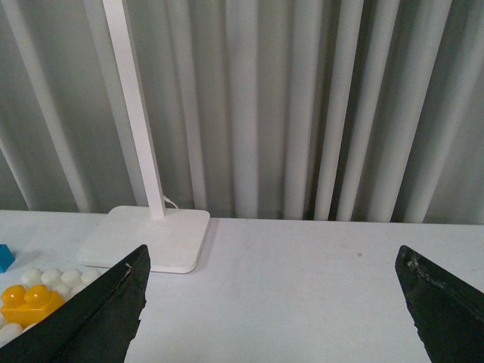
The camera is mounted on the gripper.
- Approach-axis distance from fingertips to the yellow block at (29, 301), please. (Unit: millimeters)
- approx. 179 mm
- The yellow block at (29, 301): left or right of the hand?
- left
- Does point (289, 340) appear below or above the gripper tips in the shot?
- below
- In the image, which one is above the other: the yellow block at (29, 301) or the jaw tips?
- the jaw tips
